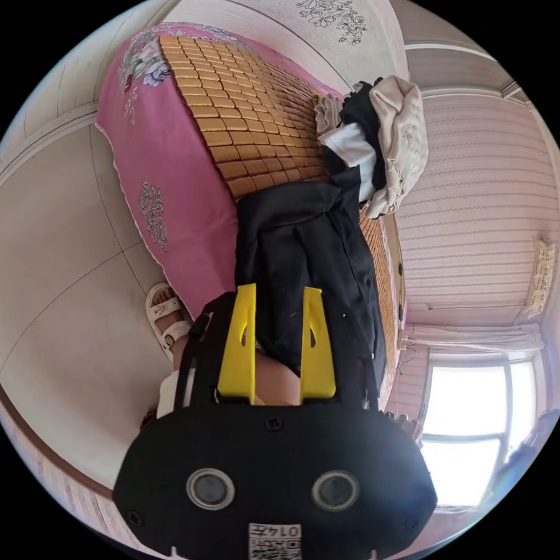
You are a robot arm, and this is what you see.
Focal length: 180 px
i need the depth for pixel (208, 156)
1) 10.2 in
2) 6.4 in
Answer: 2)
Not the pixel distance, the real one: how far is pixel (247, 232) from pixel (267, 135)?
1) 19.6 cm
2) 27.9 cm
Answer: 1)
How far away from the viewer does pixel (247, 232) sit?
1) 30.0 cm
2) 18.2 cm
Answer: 2)
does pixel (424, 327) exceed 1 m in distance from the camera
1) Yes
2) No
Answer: 1)
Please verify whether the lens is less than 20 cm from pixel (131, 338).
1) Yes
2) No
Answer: 2)
